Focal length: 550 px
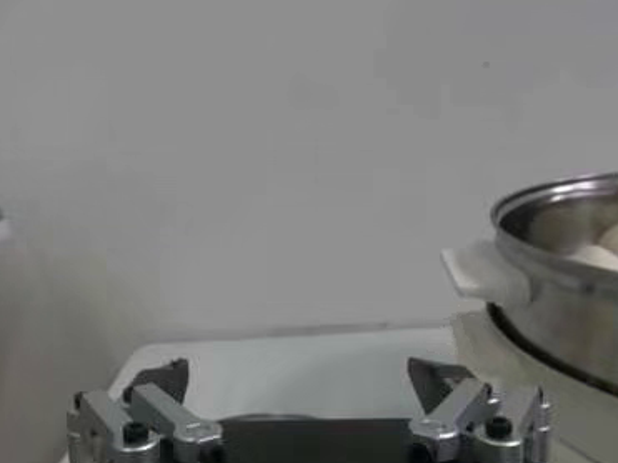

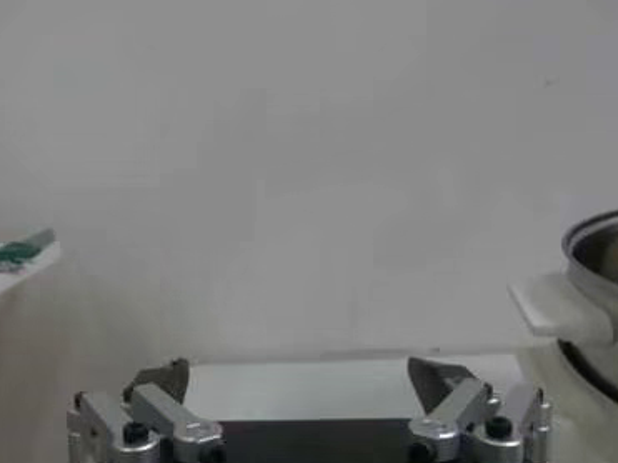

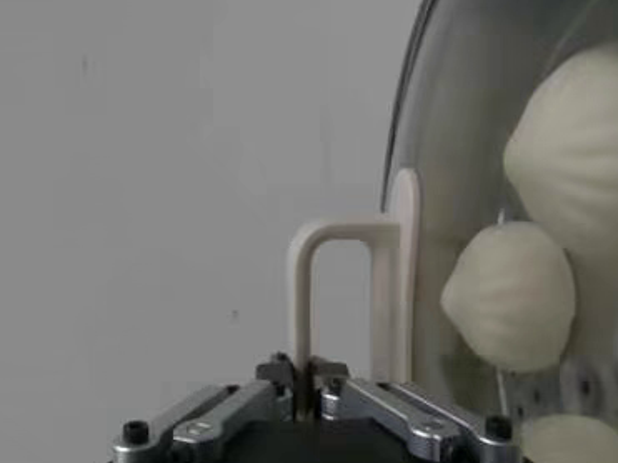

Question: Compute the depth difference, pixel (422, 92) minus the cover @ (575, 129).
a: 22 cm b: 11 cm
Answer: b

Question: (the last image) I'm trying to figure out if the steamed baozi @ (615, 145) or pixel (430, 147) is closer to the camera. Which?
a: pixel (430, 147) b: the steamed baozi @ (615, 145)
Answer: b

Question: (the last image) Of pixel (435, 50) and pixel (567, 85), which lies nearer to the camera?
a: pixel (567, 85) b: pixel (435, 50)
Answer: a

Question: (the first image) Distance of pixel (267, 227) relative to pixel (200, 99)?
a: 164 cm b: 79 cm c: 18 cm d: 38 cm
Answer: c

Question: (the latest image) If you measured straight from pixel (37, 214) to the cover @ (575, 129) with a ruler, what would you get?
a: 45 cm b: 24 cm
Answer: a

